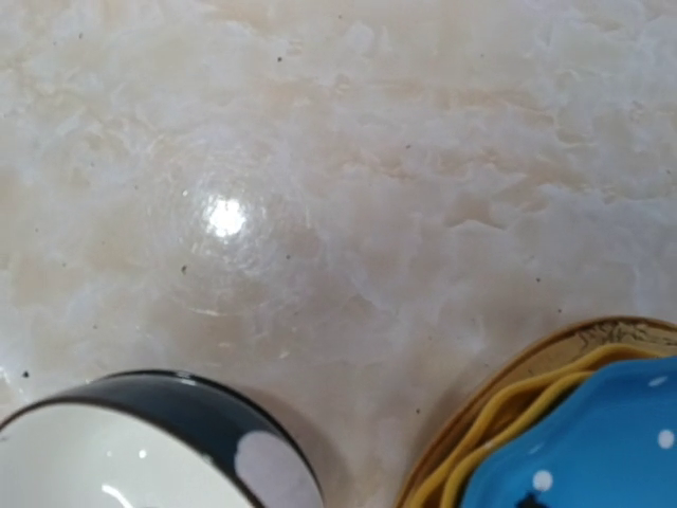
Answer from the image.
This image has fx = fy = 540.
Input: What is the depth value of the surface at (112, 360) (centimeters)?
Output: 22.5 cm
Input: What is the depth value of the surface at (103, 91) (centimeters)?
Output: 23.6 cm
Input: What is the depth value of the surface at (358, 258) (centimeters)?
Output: 23.4 cm
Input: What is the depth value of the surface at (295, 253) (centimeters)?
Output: 23.3 cm
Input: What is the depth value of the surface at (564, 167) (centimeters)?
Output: 24.2 cm
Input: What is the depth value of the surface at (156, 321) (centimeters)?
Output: 22.7 cm
